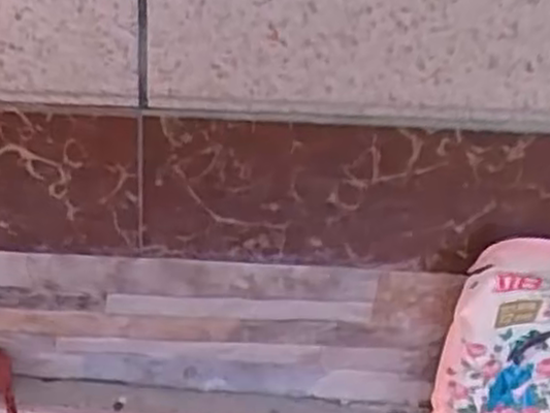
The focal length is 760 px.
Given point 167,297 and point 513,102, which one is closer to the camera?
point 513,102

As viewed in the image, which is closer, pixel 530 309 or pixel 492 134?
pixel 492 134

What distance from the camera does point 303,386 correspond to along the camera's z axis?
52.1cm

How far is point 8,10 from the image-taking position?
35.3 cm

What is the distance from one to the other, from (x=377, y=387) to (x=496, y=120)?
0.672 feet

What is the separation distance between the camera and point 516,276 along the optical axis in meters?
0.441

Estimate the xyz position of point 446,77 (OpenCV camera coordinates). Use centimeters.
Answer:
(7.9, -5.9, 39.1)

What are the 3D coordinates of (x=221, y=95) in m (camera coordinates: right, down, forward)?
(-0.028, -0.054, 0.388)

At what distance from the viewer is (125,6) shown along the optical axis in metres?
0.355

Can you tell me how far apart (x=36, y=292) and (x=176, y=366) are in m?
0.109

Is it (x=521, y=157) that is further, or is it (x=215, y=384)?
(x=215, y=384)

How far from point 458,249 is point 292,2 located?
0.177 m

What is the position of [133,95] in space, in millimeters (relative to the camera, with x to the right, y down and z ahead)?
(-71, -55, 385)

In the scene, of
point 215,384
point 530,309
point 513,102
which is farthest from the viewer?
point 215,384

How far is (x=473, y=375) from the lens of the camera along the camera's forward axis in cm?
47.1

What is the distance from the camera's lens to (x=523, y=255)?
423 mm

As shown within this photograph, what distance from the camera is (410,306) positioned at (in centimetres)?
48.3

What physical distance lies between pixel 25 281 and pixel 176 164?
0.132m

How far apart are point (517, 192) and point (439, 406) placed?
5.74 inches

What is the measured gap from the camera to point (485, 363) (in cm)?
46.6

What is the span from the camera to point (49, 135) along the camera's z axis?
0.393 m

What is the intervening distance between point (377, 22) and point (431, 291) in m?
0.178

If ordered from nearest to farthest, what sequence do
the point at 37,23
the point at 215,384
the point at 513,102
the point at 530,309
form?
the point at 37,23 < the point at 513,102 < the point at 530,309 < the point at 215,384
